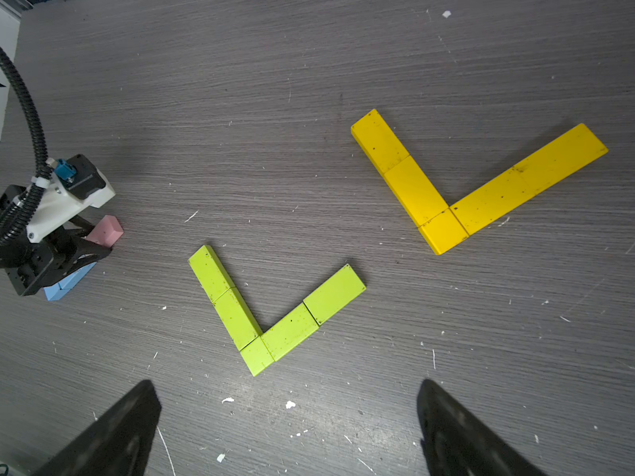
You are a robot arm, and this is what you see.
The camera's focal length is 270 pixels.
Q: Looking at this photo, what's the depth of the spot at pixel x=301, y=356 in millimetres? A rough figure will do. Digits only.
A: 290
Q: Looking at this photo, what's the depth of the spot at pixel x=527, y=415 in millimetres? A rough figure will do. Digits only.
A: 244
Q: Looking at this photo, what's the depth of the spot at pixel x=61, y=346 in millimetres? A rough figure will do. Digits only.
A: 369
